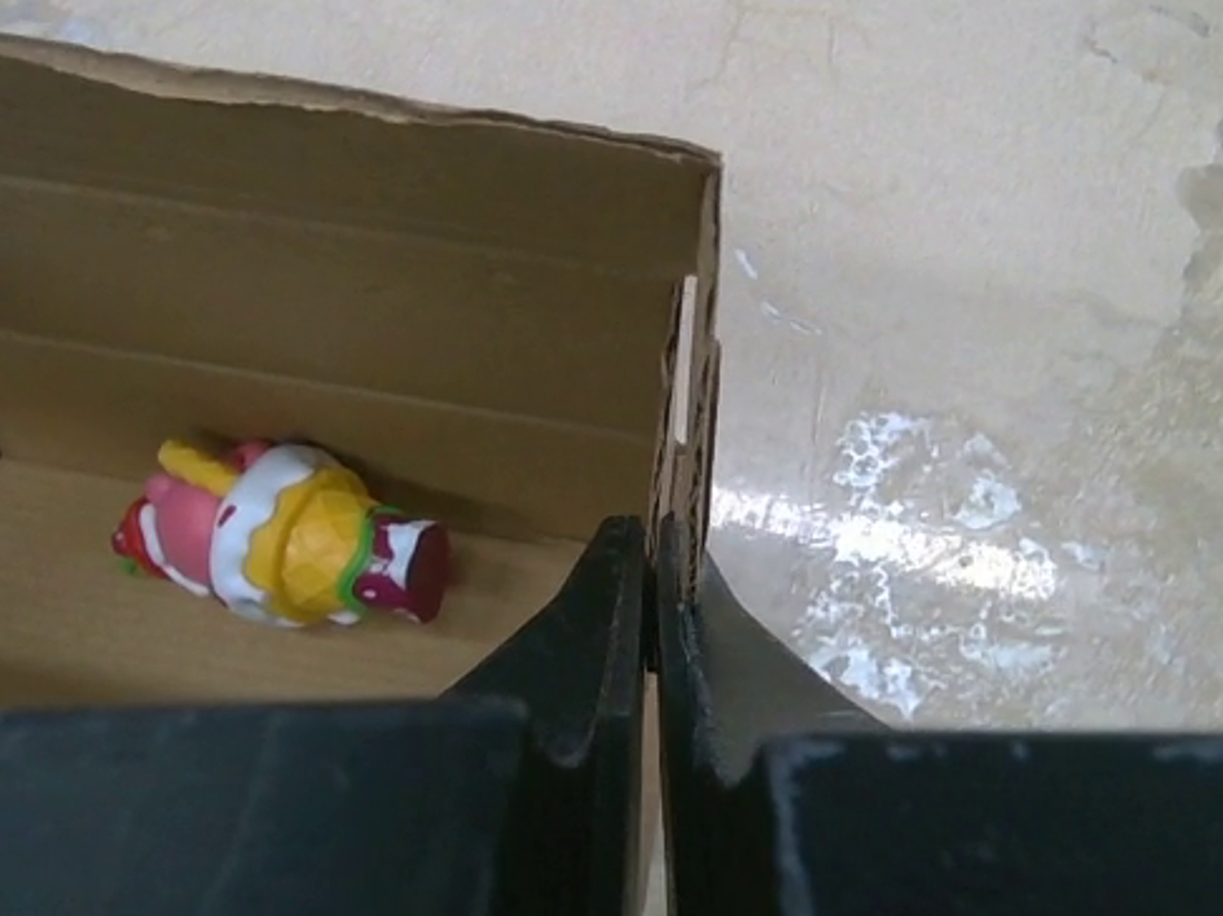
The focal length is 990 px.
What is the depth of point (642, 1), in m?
0.277
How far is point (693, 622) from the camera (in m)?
0.100
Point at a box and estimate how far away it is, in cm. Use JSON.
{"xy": [104, 255], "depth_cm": 16.8}
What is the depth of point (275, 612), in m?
0.207
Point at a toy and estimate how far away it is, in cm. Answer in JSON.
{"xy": [268, 529], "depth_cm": 20.1}
